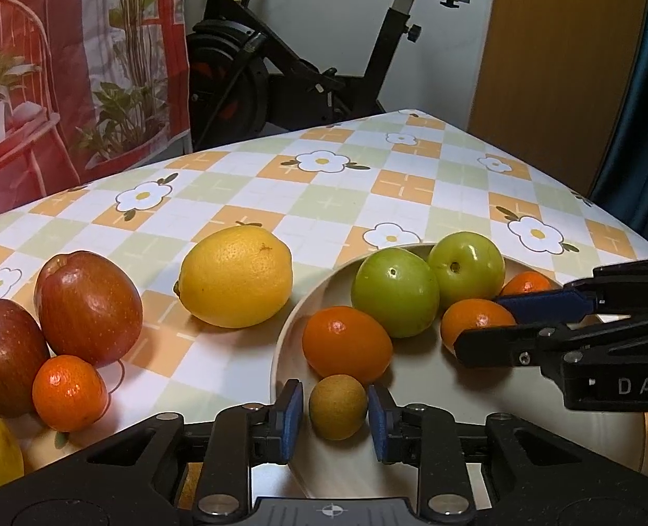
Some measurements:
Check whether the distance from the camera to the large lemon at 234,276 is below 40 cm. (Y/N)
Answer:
Y
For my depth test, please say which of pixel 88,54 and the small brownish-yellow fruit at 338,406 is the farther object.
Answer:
pixel 88,54
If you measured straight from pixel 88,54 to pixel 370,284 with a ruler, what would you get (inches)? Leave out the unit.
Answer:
38.6
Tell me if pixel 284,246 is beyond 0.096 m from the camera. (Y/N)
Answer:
Y
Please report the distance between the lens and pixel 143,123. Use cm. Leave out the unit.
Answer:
102.0
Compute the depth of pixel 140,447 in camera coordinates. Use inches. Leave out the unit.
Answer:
3.1
